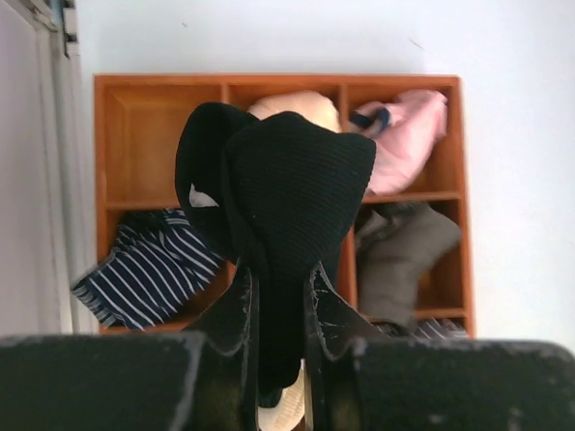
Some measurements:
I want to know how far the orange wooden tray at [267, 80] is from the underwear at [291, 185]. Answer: Close to 0.161 meters.
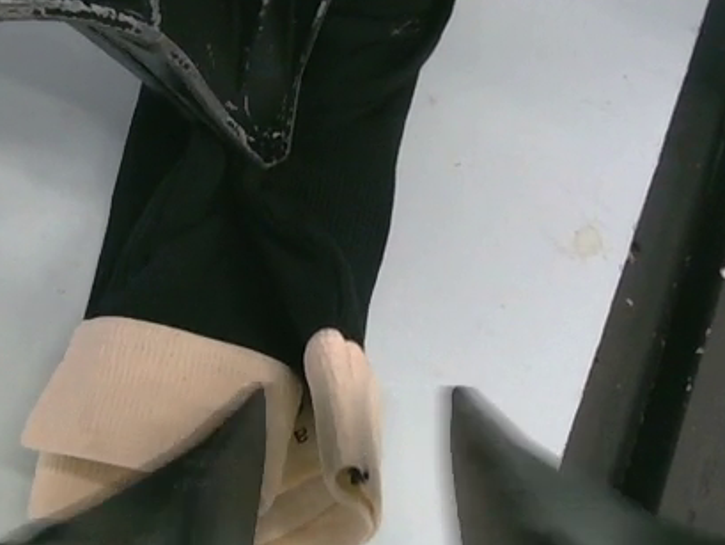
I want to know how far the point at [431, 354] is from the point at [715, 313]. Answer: Close to 0.106 meters.
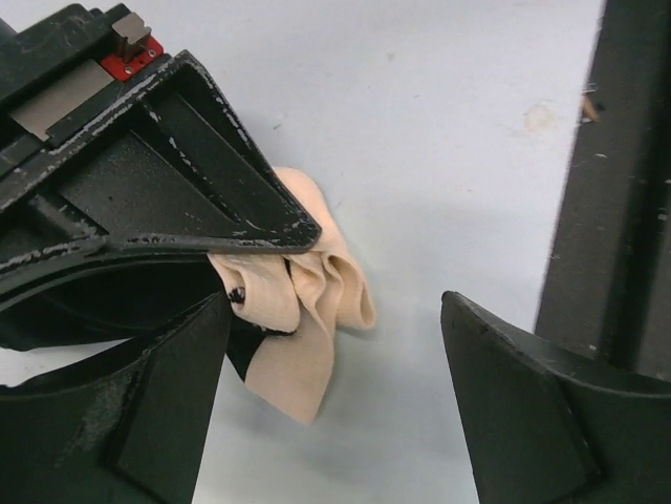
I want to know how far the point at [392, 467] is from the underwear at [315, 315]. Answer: Close to 0.074 meters.
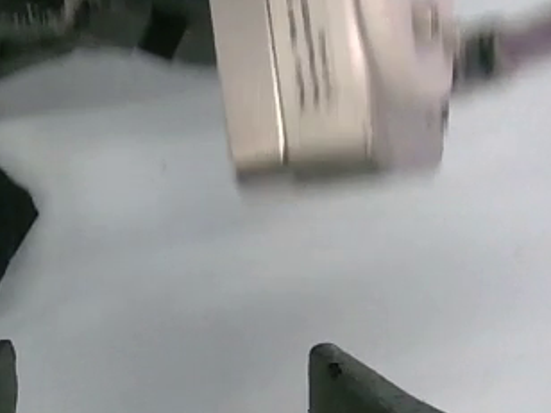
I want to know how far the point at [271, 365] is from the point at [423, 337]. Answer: Close to 0.067 meters.
